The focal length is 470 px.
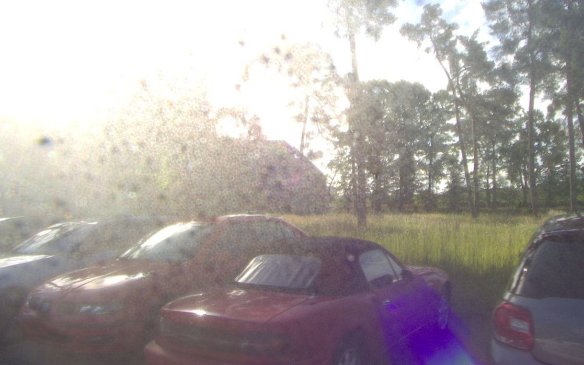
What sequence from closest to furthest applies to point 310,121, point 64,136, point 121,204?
1. point 64,136
2. point 310,121
3. point 121,204

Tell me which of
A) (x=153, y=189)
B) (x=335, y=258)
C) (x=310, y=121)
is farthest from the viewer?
(x=310, y=121)

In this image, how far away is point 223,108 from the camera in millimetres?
15168

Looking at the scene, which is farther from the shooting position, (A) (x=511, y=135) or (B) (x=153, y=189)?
(A) (x=511, y=135)

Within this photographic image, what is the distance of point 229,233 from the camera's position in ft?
21.7

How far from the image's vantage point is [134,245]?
6.39 metres

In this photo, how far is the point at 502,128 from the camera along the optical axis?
52618 millimetres

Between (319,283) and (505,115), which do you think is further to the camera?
(505,115)

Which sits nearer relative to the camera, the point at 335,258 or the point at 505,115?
the point at 335,258

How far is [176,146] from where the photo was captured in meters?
14.2

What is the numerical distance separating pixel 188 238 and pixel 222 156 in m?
10.3

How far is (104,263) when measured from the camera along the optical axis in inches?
222

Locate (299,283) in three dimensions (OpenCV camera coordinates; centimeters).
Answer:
(8, 105, 501)

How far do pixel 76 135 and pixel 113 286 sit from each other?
9447 millimetres

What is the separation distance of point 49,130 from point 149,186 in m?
16.1

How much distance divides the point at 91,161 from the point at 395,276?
37.8 metres

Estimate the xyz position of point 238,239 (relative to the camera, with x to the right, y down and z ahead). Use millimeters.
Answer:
(-738, 761, 6582)

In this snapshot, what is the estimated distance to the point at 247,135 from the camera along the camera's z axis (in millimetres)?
16114

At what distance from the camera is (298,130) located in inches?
2392

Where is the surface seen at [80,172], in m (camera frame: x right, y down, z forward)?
(-15.40, -0.65, 36.13)

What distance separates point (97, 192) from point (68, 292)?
66283 mm

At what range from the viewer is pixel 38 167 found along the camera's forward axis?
108 ft

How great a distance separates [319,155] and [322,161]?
178cm
